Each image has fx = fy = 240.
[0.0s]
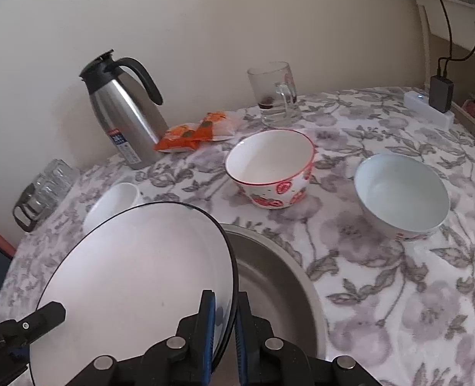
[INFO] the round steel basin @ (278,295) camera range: 17.6 cm
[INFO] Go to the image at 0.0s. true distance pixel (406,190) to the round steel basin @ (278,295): 20.3 cm
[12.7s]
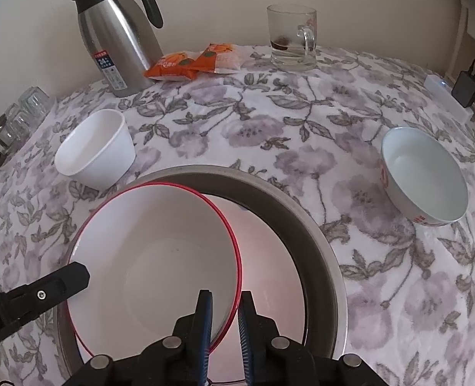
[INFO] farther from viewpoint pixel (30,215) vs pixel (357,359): pixel (30,215)
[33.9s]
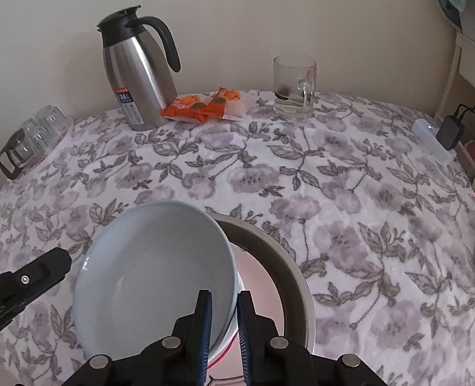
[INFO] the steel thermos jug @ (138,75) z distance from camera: 39.0 cm
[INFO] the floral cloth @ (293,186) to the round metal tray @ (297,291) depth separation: 14.9 cm
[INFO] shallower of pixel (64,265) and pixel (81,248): pixel (64,265)
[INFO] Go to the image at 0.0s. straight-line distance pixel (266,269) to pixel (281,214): 11.5 cm
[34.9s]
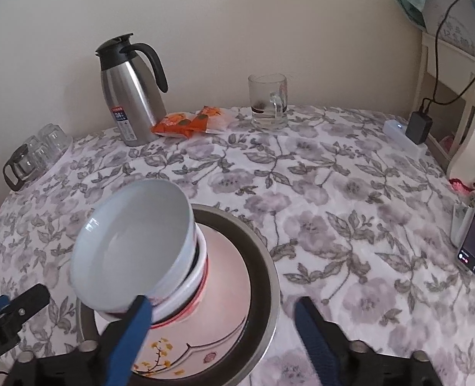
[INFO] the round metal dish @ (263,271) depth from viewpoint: 22.1 cm
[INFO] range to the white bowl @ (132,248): 17.9 cm
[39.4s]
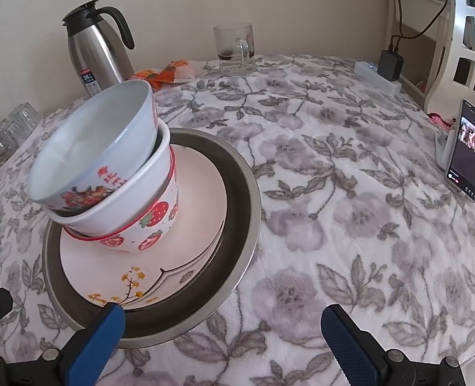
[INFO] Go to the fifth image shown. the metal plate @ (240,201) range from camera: 19.6 cm
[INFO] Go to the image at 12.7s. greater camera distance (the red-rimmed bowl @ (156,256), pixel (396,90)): pixel (396,90)
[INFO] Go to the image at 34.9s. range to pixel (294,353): 20.8 cm
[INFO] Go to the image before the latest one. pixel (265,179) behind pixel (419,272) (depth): 15.1 cm
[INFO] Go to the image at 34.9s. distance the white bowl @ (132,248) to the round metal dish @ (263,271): 12.5 cm
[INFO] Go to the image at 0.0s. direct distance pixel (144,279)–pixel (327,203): 22.9 cm
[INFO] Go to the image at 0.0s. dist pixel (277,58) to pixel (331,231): 43.6 cm
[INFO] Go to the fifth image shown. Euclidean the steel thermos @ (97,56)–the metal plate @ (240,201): 48.1 cm
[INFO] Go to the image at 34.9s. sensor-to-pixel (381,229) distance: 30.5 cm
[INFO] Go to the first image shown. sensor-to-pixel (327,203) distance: 28.4 cm
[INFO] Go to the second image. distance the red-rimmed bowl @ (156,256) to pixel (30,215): 32.3 cm
